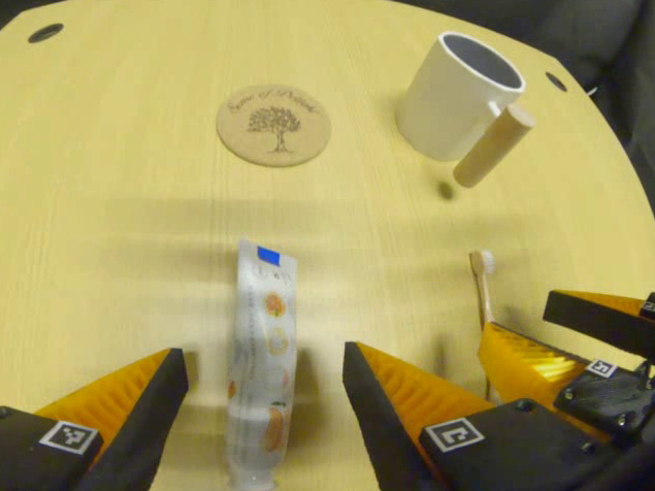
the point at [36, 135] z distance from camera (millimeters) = 202
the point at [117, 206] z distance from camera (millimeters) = 205
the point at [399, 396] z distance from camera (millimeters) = 112
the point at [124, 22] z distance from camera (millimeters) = 285
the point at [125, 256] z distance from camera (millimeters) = 195
